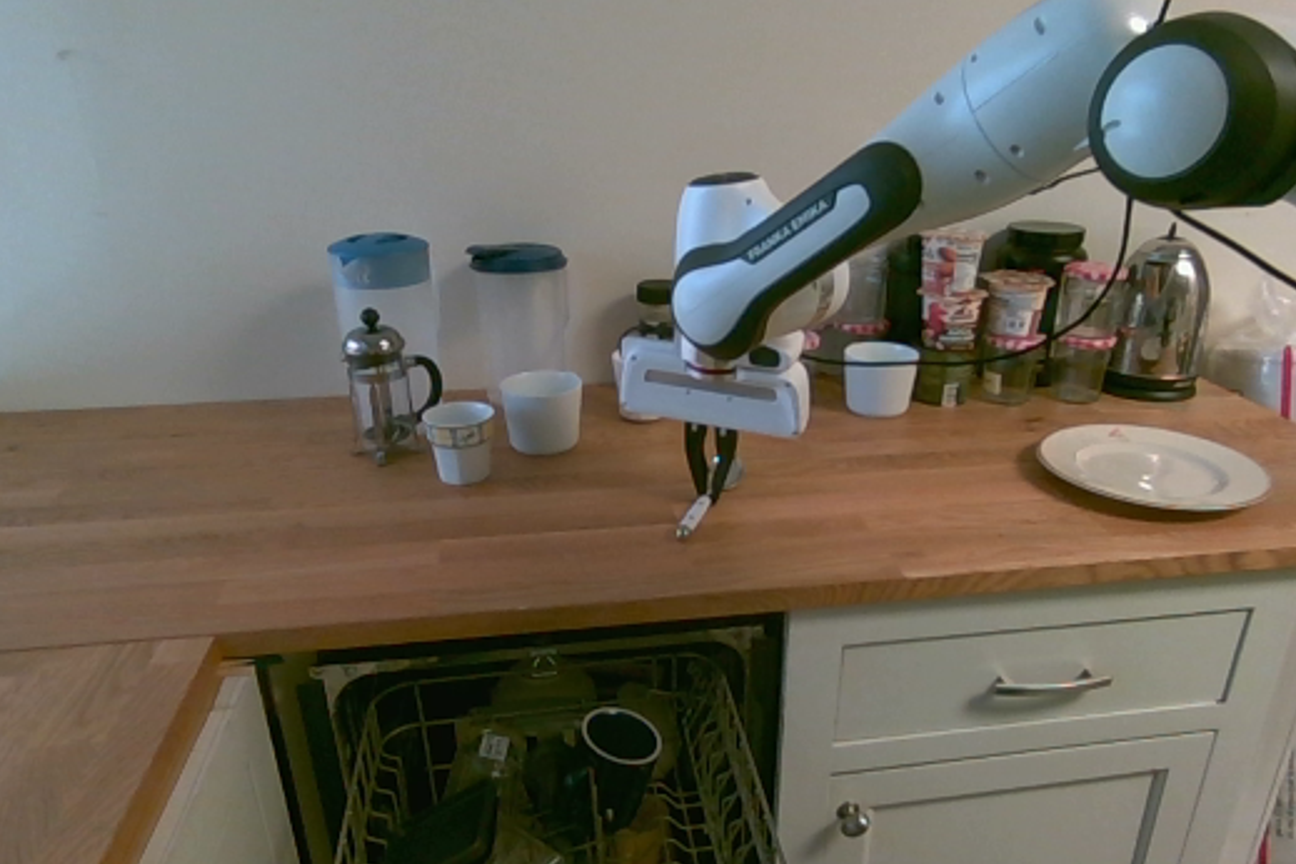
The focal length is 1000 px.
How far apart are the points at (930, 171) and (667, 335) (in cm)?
37.6
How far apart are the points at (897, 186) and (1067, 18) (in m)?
0.145
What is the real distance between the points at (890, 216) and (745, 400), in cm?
32.7
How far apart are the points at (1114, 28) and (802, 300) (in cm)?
32.3
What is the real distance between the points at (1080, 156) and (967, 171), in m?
0.073
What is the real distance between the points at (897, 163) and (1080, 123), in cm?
12.1
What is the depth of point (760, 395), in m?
1.018
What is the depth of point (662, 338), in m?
1.038
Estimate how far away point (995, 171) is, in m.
0.700
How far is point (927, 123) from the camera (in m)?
0.710
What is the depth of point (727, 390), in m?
1.028
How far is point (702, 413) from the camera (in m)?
1.049
